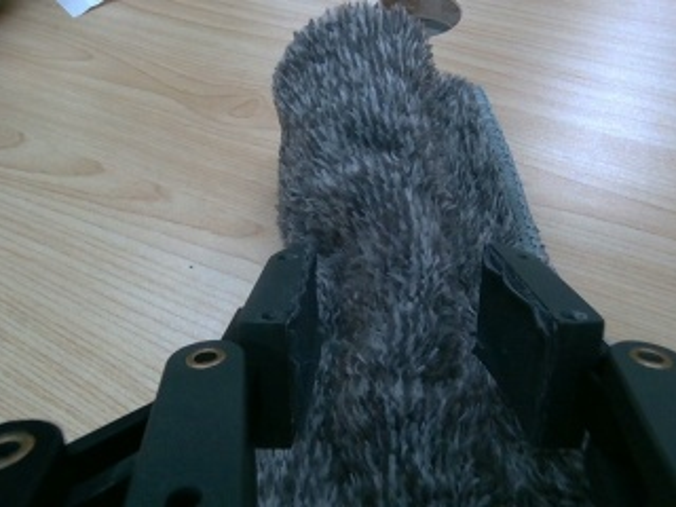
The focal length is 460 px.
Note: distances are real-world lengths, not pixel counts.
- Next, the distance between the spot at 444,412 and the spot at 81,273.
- 151 mm.
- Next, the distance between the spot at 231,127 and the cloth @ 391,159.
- 138 mm.
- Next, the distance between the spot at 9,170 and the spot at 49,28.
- 118 mm.
